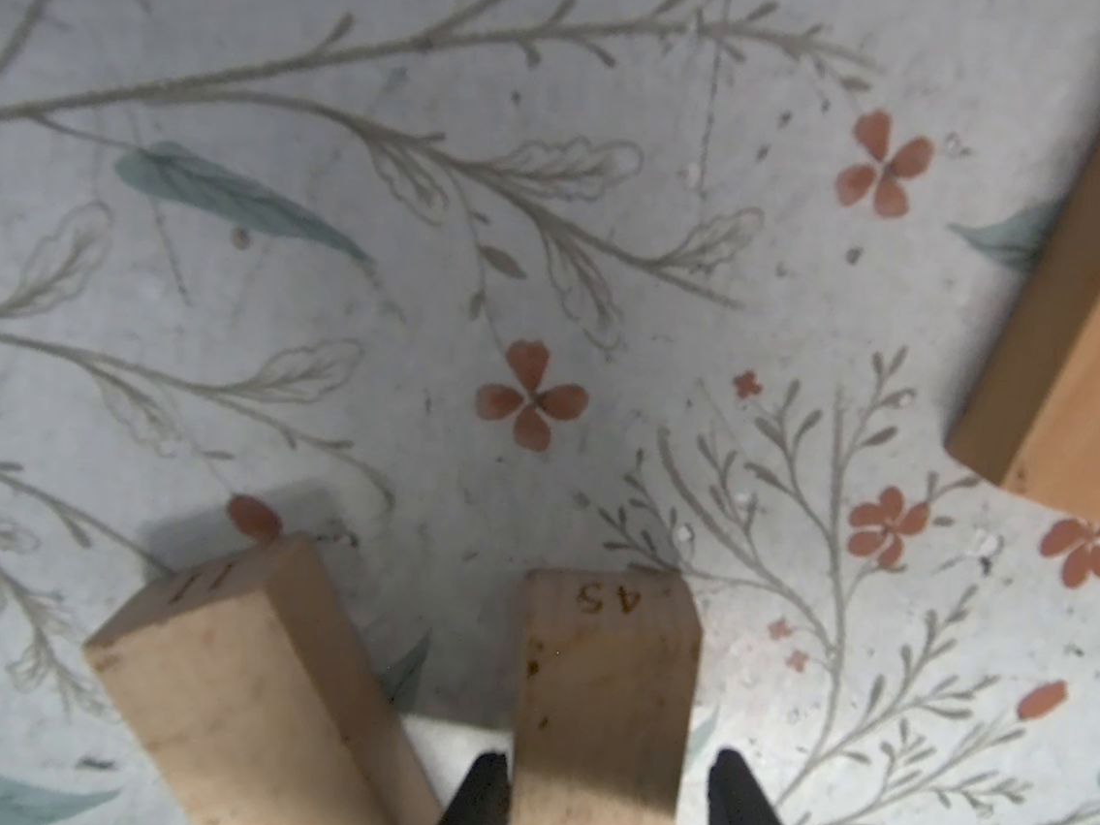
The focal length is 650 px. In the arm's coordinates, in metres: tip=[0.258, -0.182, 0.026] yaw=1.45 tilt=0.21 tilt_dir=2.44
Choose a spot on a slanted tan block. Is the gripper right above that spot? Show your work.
Slanted tan block: at (613, 629)
Going straight down, the gripper lands at: (604, 784)
Gap right in the image ~ 0.001 m
Gap up in the image ~ 0.028 m
Image right, in the arm's axes = (cos(yaw), sin(yaw)) = (cos(1.45), sin(1.45)) = (0.121, 0.993)
Image up, in the arm's axes = (-sin(yaw), cos(yaw)) = (-0.993, 0.121)
Move = gap right * image right + gap up * image up = 0.001 * (0.121, 0.993) + 0.028 * (-0.993, 0.121) = (-0.028, 0.004) m
Goal = tip + move = (0.258, -0.182) + (-0.028, 0.004) = (0.230, -0.178) m
Distance to move = sqrt((-0.028)**2 + 0.004**2) = 0.028 m
Lined up (within 0.02 m)? 0.028 >= 0.02, so no
